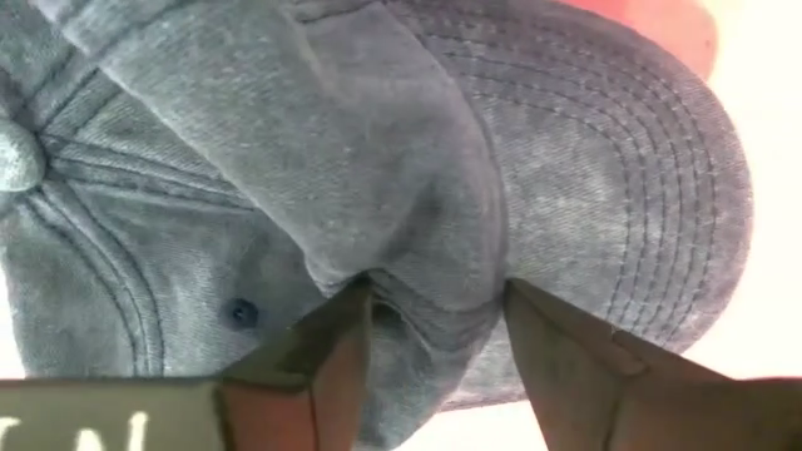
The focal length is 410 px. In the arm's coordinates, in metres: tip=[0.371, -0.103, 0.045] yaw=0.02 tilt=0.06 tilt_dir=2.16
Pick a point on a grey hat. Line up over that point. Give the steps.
Grey hat: at (263, 148)
Spot straight below the gripper: (441, 300)
Offset right in the picture ~ -0.041 m
Offset up in the picture ~ 0.042 m
Picture right, in the arm's axes = (cos(yaw), sin(yaw)) = (cos(0.02), sin(0.02)) = (1.000, 0.020)
Picture up, in the arm's axes = (-sin(yaw), cos(yaw)) = (-0.020, 1.000)
Move = offset right * picture right + offset up * picture up = -0.041 * (1.000, 0.020) + 0.042 * (-0.020, 1.000) = (-0.042, 0.041) m
Goal = tip + move = (0.371, -0.103) + (-0.042, 0.041) = (0.329, -0.062) m
Distance to move = sqrt((-0.042)**2 + 0.041**2) = 0.059 m
Already lined up (within 0.02 m)? 0.059 >= 0.02, so no
